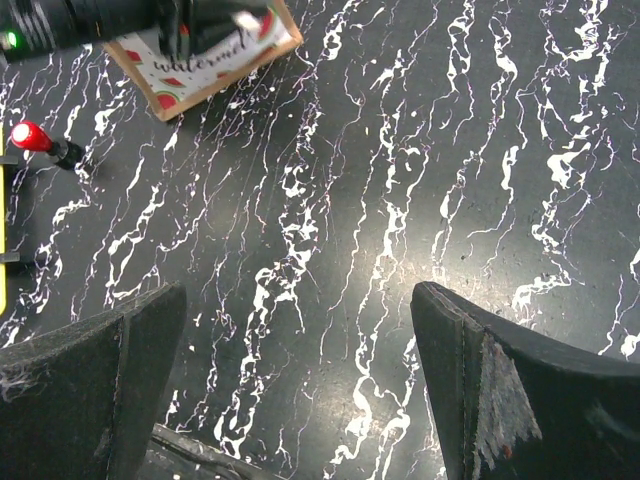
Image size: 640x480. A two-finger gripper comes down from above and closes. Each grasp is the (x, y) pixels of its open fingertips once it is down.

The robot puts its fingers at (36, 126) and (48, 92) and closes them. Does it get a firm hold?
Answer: No

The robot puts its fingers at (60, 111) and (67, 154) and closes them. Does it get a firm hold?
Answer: No

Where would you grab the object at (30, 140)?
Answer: [[35, 160], [49, 125]]

